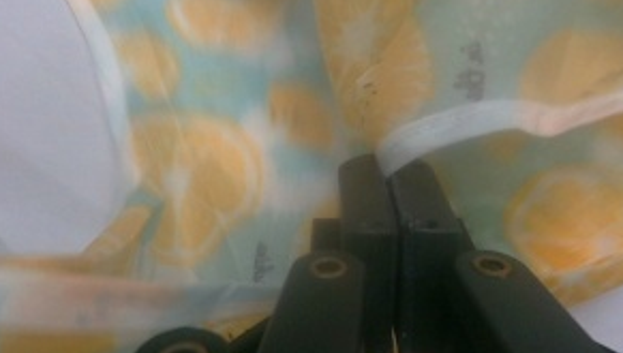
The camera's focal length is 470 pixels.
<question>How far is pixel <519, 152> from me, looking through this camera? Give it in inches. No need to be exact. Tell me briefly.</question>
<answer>Measured from the camera, pixel <519, 152> is 5in away.</answer>
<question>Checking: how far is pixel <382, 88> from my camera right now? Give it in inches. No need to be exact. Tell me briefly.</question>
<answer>The estimated depth of pixel <382, 88> from the camera is 5in.</answer>
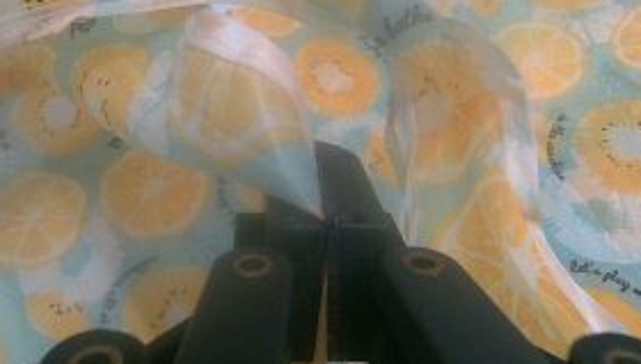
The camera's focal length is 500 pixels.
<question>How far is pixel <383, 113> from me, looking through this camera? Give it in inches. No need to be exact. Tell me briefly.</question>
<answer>Measured from the camera, pixel <383, 113> is 10in away.</answer>
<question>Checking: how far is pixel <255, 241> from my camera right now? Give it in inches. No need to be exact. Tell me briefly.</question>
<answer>The estimated depth of pixel <255, 241> from the camera is 3in.</answer>
